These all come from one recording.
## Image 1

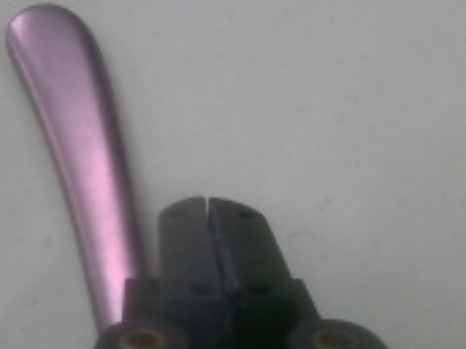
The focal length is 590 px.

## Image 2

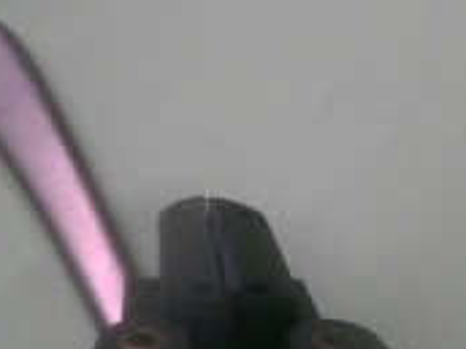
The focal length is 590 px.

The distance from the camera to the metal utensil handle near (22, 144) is 0.118 m.
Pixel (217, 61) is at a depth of 0.132 m.
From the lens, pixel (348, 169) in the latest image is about 0.126 m away.
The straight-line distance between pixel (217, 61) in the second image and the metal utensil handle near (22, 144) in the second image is 0.046 m.
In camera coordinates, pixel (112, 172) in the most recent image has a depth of 0.120 m.
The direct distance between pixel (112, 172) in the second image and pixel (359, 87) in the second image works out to 0.056 m.
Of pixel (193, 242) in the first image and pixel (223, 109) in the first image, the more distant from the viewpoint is pixel (223, 109) in the first image.
